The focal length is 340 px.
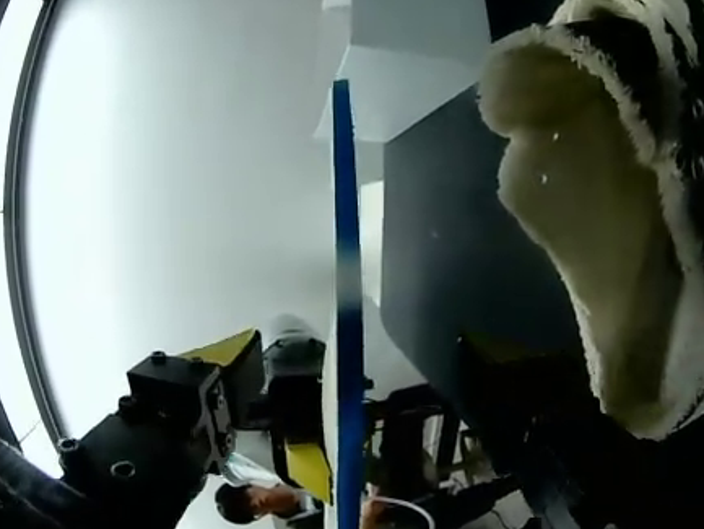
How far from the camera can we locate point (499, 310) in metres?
0.291

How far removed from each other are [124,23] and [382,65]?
5.700 feet

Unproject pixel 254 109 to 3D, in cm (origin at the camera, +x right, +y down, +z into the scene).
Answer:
(-42.7, -65.2, 132.7)

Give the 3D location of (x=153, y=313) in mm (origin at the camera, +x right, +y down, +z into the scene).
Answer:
(-928, 259, 1416)

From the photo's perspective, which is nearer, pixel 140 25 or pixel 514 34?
pixel 514 34

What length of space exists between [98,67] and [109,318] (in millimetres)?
1240

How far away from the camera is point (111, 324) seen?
138.4 cm

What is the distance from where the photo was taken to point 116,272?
4.431 ft

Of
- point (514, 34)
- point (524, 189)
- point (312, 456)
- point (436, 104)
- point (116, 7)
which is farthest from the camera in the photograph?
point (116, 7)

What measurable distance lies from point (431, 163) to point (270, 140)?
1.113m

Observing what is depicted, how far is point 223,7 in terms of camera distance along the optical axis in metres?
1.181

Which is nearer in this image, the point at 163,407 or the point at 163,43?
the point at 163,407

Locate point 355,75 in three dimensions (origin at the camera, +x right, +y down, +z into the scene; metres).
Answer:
(0.002, -0.184, 0.301)

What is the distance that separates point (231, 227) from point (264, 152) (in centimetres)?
35.0

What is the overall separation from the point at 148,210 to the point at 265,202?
0.551m

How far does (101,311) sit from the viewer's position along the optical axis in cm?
136.4

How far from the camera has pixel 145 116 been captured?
124.0cm

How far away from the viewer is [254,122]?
1.340m

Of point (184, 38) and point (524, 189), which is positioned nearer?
point (524, 189)

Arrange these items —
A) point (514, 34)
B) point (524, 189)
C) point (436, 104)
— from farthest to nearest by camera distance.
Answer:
point (436, 104) → point (524, 189) → point (514, 34)

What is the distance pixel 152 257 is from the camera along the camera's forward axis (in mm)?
1372

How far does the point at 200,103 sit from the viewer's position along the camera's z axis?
1.277 metres

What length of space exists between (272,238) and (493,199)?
1.247 m
